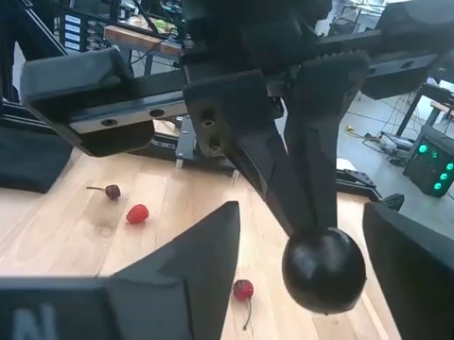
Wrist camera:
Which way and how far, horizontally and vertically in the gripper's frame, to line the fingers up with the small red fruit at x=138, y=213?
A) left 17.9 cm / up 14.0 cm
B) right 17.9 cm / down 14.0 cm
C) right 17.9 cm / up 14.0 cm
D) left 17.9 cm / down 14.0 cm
D)
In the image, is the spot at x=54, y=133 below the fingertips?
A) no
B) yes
A)
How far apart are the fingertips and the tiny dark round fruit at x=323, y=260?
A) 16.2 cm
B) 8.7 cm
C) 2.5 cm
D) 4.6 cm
C)
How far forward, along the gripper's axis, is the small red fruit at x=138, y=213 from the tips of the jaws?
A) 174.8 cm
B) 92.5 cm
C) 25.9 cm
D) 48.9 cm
C)
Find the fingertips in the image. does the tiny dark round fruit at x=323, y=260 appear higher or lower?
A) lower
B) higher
A)
